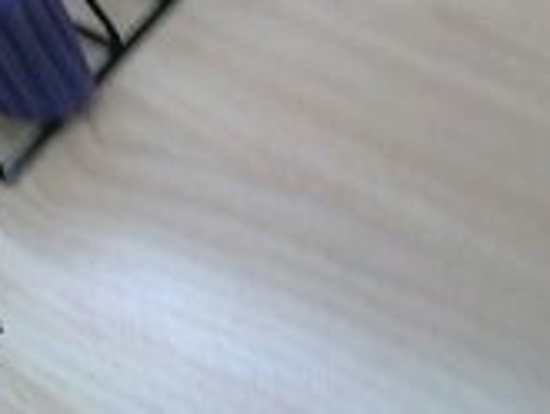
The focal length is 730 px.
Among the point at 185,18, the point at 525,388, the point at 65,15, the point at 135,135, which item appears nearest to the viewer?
the point at 525,388

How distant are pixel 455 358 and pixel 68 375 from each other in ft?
0.350

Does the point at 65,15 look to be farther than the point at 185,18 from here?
No

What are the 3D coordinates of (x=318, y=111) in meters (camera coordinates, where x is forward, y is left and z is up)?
(0.241, -0.014, 0.032)

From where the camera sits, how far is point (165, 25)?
0.265 m

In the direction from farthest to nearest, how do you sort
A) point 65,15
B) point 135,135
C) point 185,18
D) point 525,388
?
point 185,18 > point 135,135 > point 65,15 > point 525,388

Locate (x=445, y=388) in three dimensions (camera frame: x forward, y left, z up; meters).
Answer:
(0.196, -0.044, -0.047)

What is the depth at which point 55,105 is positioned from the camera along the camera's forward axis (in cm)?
23.3

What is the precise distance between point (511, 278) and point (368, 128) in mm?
64

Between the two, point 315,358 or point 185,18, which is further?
point 185,18

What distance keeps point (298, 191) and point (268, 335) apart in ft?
0.153

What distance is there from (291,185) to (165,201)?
1.59 inches

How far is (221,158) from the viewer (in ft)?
0.771

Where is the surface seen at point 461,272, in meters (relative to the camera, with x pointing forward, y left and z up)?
(0.211, -0.053, -0.018)

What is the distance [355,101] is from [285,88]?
2.4 centimetres

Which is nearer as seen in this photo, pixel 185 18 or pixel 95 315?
pixel 95 315

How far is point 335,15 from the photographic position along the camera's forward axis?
0.856ft

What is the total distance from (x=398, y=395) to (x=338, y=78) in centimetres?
10.7

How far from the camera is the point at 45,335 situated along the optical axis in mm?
211

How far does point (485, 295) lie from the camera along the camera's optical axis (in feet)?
0.679

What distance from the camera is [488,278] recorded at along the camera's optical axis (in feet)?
0.687

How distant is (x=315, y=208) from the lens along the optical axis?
8.83 inches

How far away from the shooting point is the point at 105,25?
257mm
